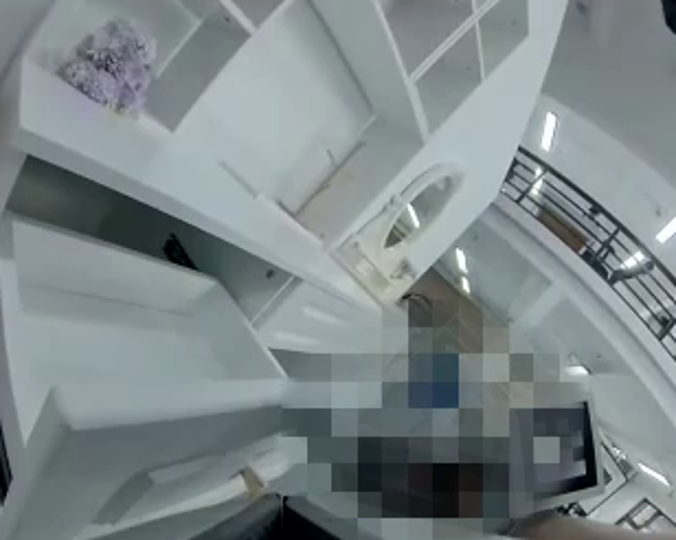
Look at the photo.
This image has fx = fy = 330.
What is the distance between the camera and the drawer located at (141, 420) in cm? Format: JSON
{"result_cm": 8.8}
Is the spot at (20, 110) located more distant from the camera compared to the spot at (389, 86)? Format: JSON
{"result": false}
The spot at (141, 124) is how far from the camera in cm? Format: JSON
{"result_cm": 47.8}
How far would I have to move to get from the spot at (404, 84) to the drawer located at (141, 420) in a straight line in cm? Format: JSON
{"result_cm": 102.2}
